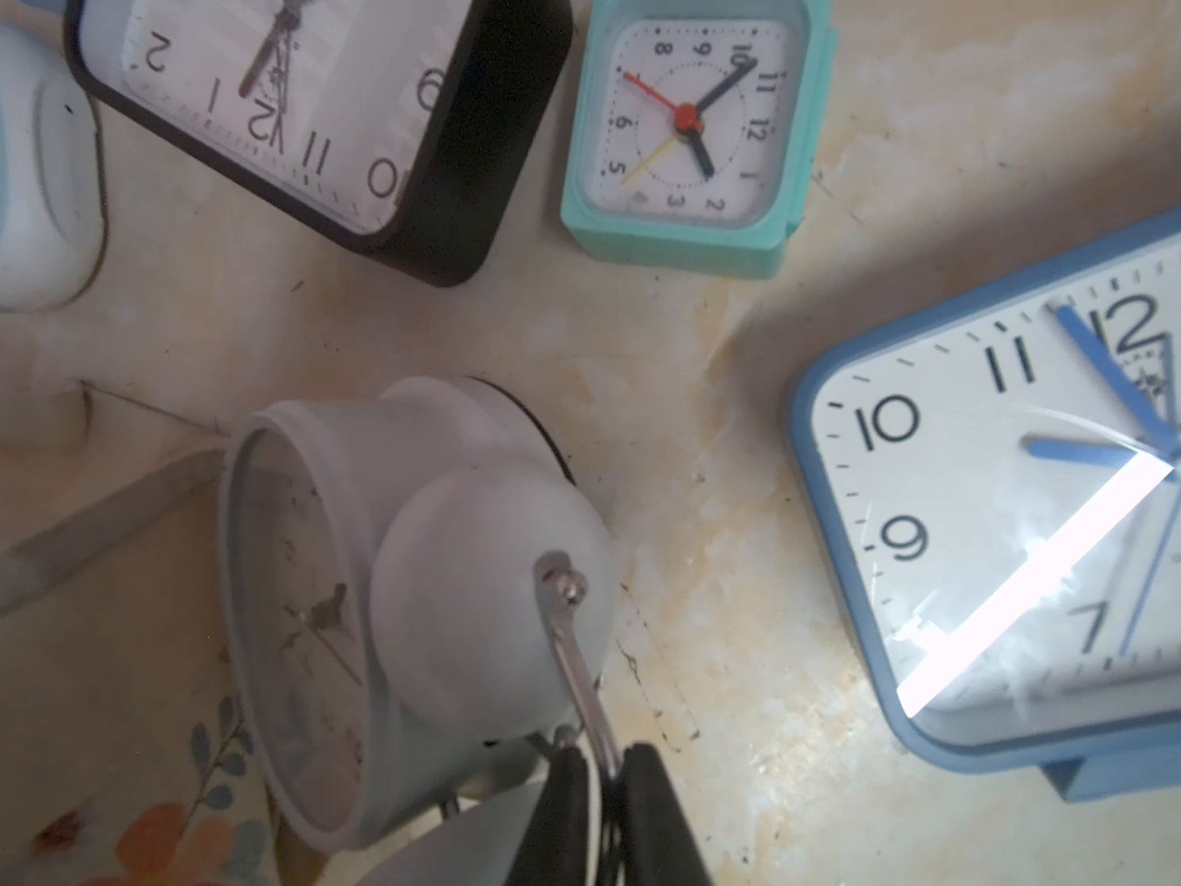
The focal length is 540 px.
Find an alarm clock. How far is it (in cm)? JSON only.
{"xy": [705, 81], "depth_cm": 13.8}
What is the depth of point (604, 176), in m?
0.144
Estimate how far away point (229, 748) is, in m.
0.165
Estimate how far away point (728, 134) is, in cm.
13.7
